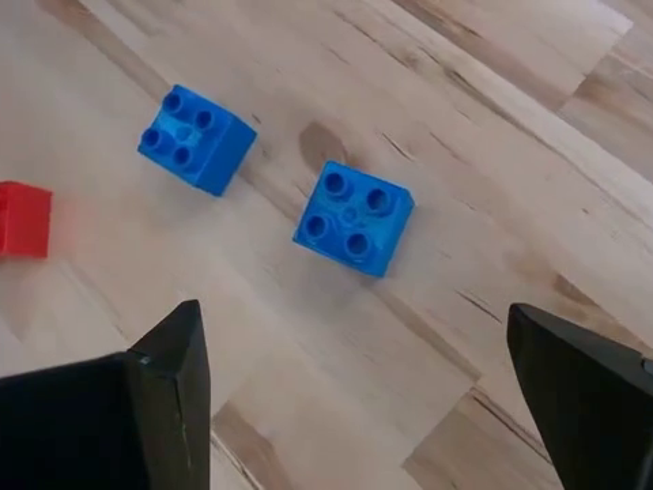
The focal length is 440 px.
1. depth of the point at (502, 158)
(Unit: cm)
In this image, the depth of the point at (502, 158) is roughly 15.8 cm.
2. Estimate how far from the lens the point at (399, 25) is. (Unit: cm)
Along the camera's viewing axis, the point at (399, 25) is 17.8 cm out.
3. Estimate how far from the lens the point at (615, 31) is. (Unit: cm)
Seen from the camera, the point at (615, 31) lies at a depth of 15.2 cm.
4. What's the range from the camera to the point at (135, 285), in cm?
The depth of the point at (135, 285) is 19.9 cm.
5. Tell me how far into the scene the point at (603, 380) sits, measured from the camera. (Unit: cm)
In camera coordinates, the point at (603, 380) has a depth of 7.0 cm.
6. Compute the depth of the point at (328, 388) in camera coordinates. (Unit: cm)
From the lens, the point at (328, 388) is about 16.7 cm away.
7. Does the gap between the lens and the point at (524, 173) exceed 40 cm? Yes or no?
No
